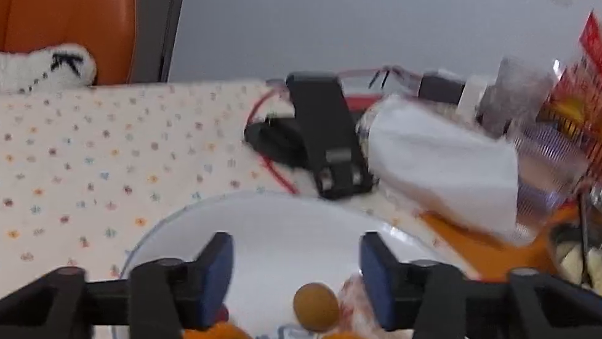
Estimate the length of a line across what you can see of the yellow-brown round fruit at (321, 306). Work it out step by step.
Actual size ≈ 2.4 cm
Opposite edges: (294, 312), (337, 303)
Size in pixels = √((337 − 294)² + (312 − 303)²) = 44 px
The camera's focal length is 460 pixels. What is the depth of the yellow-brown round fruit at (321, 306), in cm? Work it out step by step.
Distance from the camera = focal length × actual size ÷ size in pixels = 460 × 2.4 ÷ 44 = 25.1 cm
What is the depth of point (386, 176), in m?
0.407
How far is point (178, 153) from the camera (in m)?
0.377
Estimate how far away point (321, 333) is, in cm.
24.6
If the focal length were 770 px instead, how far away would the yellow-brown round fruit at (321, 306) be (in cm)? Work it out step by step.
Distance from the camera = focal length × actual size ÷ size in pixels = 770 × 2.4 ÷ 44 = 42.0 cm
